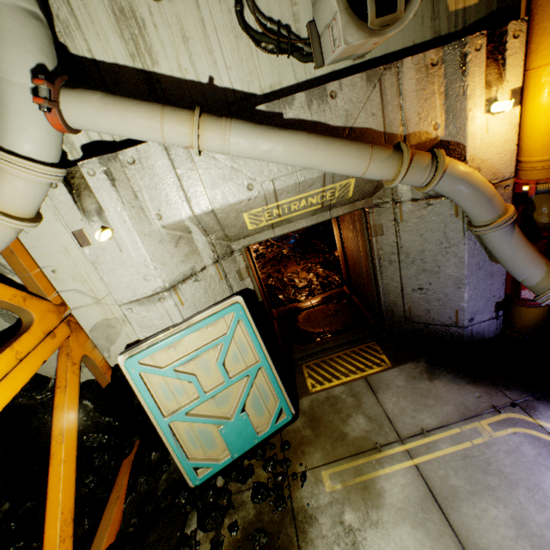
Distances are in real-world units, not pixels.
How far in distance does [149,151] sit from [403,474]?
4.52m

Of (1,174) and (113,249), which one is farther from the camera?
(113,249)

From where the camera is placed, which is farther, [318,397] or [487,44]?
[318,397]

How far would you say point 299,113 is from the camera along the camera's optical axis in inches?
115

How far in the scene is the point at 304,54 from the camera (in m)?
2.95

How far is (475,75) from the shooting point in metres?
2.87

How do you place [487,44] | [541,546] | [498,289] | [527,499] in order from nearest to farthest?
[541,546]
[527,499]
[487,44]
[498,289]

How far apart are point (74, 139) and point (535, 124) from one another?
511cm

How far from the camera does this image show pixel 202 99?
9.86 feet

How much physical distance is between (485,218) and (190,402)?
4159 mm

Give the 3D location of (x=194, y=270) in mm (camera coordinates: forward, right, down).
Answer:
(3611, -1055, -62)

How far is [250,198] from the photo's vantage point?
3225 millimetres

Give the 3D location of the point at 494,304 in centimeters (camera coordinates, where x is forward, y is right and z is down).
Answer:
(415, 332, 45)

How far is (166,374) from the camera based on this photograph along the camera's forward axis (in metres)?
3.27

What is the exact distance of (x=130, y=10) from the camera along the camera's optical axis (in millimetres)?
2645

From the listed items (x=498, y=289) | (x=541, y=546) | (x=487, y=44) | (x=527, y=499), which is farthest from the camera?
(x=498, y=289)

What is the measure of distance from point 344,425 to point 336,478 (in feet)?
2.20

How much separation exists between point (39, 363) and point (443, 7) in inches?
232

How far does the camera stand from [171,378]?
11.0 feet

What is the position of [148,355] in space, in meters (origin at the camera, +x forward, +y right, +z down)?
(3.19, -1.47, 0.93)

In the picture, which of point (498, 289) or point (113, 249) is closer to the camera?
point (113, 249)

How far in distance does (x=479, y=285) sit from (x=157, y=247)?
4.43 meters

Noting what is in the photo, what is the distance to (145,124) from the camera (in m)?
2.52
